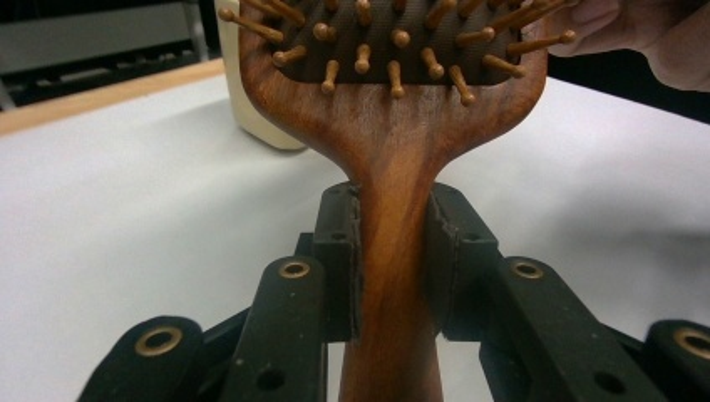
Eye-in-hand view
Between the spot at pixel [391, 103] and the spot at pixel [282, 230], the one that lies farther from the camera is the spot at pixel [282, 230].
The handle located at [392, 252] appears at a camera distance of 9.1 cm.
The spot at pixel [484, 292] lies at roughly 7.5 cm from the camera.
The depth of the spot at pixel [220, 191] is 26.1 cm.
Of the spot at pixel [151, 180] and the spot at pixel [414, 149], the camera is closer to the spot at pixel [414, 149].
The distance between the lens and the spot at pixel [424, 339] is 8.9 cm.
